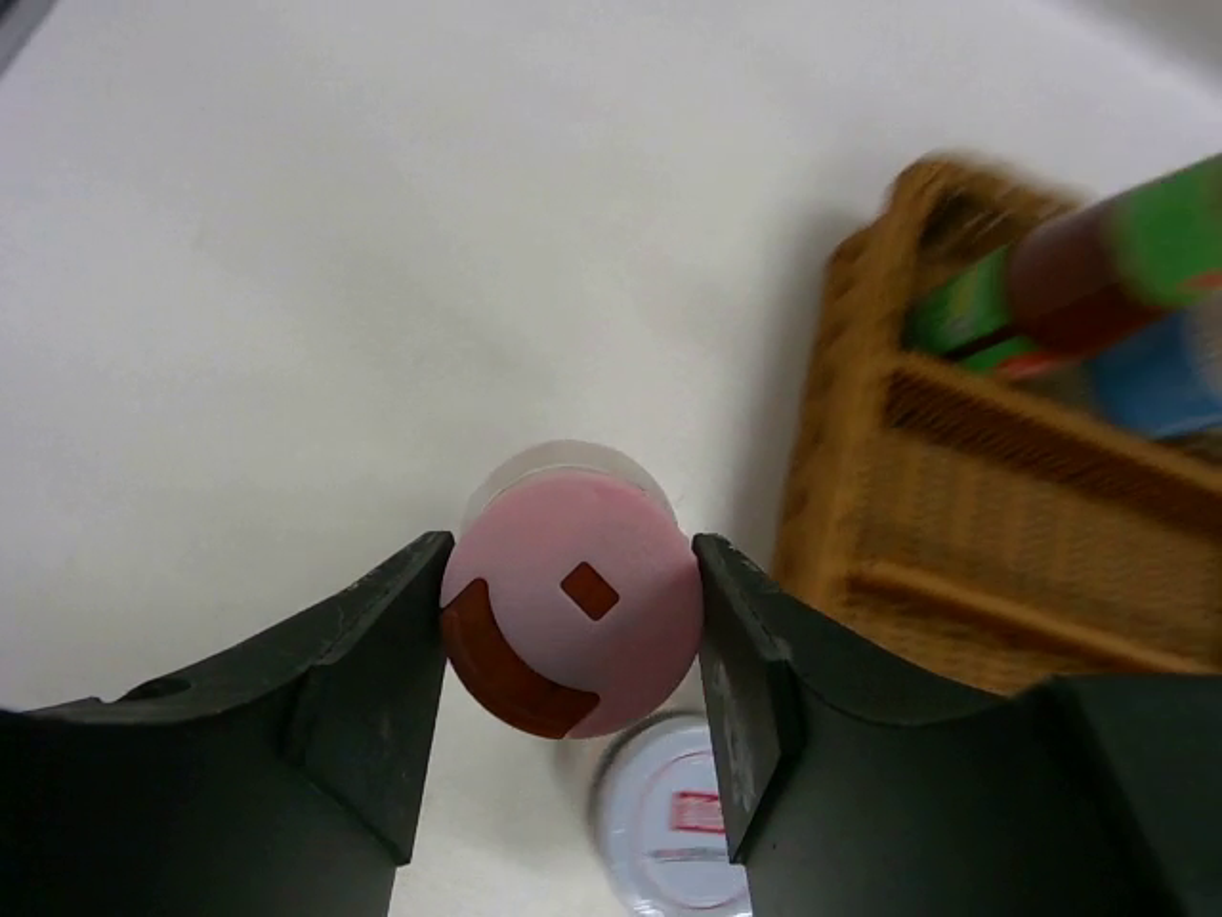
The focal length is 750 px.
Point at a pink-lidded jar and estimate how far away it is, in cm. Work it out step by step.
Pixel: (573, 612)
Edges: (442, 590), (701, 590)
Apparent size = 701 - 442 = 259 px
True size ≈ 4.4 cm
Distance from the camera = focal length × true size / apparent size = 750 × 4.4 / 259 = 12.7 cm
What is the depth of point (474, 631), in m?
0.12
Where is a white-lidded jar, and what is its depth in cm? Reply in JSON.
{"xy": [669, 818], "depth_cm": 22.0}
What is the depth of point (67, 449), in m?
0.29
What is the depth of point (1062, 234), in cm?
25.6
